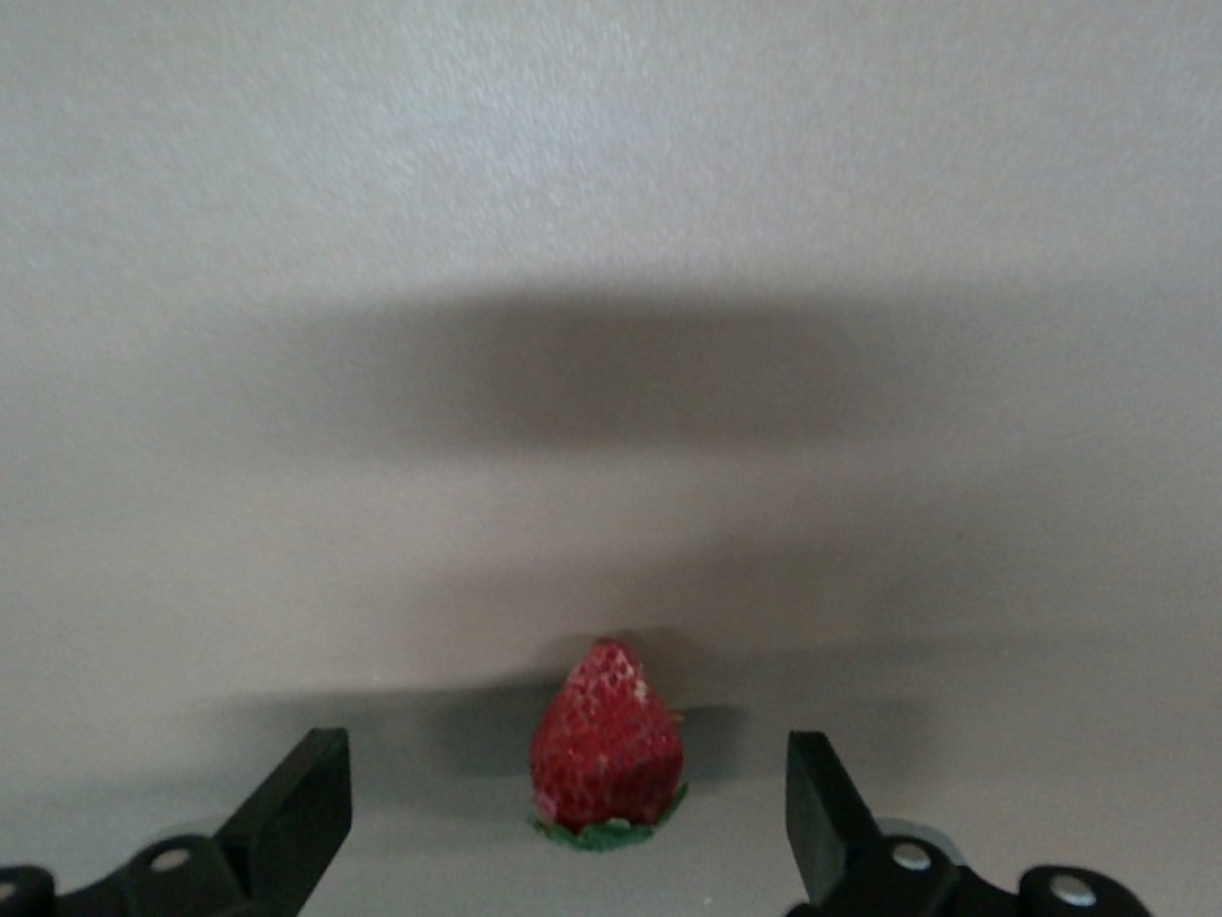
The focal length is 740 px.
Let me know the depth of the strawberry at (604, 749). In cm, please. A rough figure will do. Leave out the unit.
13
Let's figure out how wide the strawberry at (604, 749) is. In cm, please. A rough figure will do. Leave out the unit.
3
